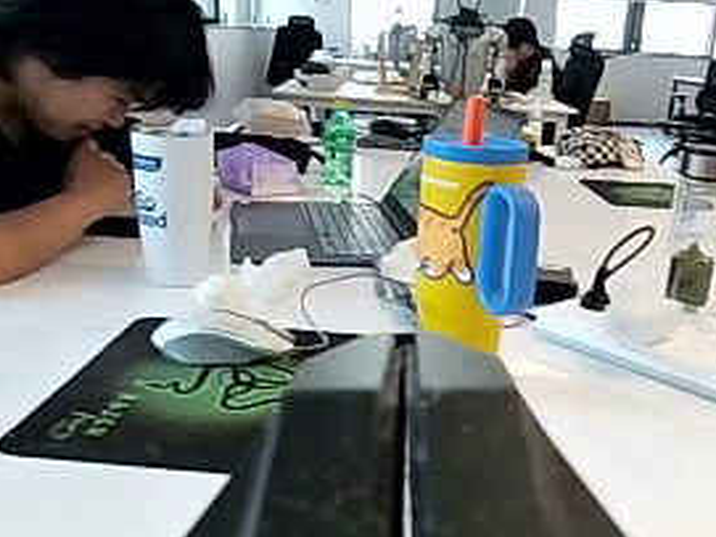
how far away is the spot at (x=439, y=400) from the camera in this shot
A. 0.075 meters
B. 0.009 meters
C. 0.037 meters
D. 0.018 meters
A
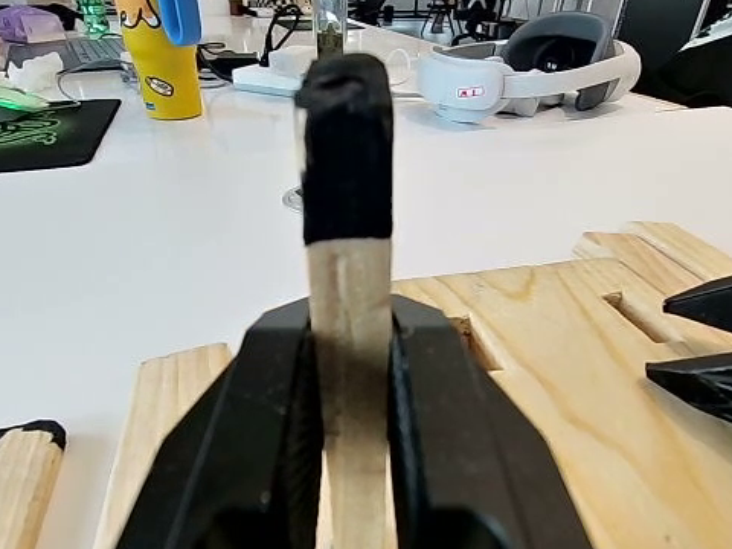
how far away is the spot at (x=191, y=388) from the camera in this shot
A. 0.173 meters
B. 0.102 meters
A
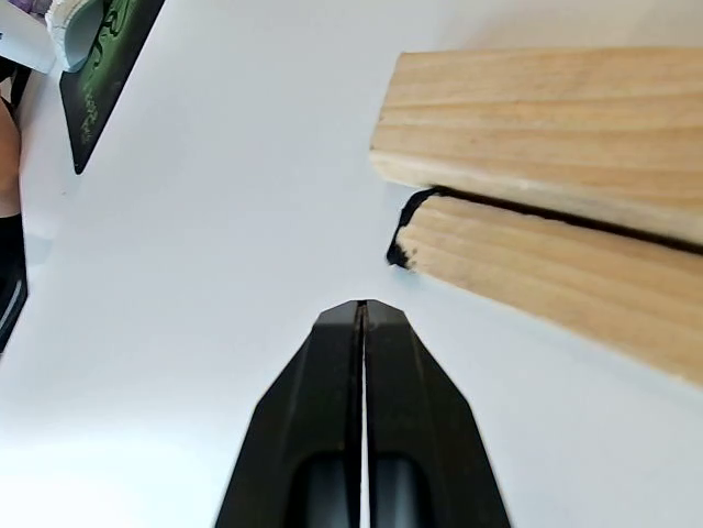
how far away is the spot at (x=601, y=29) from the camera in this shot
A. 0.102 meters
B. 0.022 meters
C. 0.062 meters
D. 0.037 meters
A
